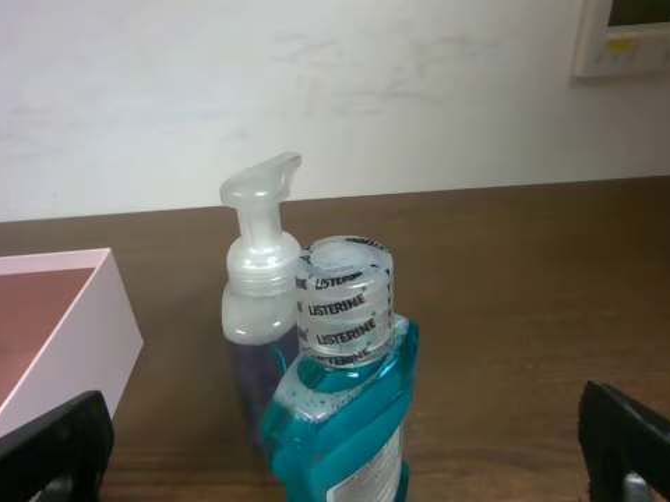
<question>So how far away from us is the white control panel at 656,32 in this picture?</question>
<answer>approximately 21.0 in</answer>
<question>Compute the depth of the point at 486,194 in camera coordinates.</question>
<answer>approximately 24.1 in</answer>
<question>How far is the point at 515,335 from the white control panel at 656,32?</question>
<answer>approximately 17.1 in</answer>
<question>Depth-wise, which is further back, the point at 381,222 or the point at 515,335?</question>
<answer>the point at 381,222</answer>
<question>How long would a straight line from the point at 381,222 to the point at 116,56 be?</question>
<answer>approximately 14.5 in</answer>
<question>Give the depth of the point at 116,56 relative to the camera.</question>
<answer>approximately 20.6 in</answer>
